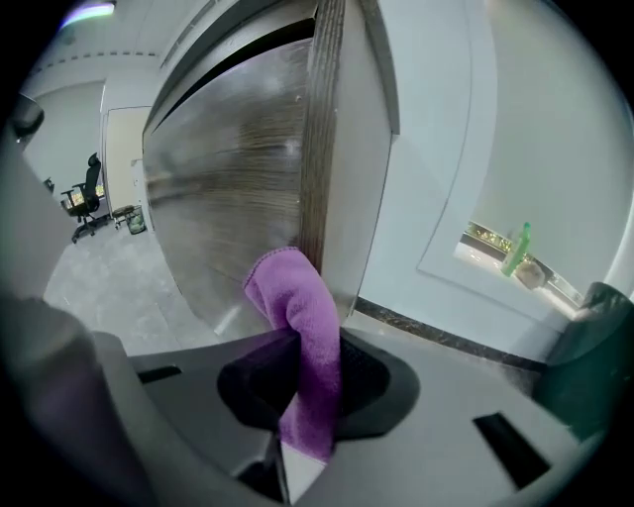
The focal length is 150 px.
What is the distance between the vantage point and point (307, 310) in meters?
0.095

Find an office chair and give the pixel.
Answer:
(84,193)

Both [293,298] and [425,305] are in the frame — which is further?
[425,305]

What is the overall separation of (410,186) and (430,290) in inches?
15.48

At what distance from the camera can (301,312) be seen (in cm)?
9.5

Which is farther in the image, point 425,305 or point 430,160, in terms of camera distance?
point 425,305

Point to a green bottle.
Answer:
(515, 249)

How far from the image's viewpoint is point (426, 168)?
367 mm

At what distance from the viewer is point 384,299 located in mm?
601

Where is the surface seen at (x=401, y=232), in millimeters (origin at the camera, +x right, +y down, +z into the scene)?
(289, -76, 477)

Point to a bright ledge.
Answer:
(570, 288)

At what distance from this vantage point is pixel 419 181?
1.283ft

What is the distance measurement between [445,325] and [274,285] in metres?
0.765

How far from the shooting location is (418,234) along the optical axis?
1.481 ft

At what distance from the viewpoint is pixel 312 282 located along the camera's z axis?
103 millimetres

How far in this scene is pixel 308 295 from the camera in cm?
9.8

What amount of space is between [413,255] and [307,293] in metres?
0.522

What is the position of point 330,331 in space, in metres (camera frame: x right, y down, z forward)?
(0.008, 0.050, 0.090)

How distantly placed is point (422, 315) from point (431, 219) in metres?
0.407

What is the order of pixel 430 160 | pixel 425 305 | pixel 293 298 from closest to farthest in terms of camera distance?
1. pixel 293 298
2. pixel 430 160
3. pixel 425 305
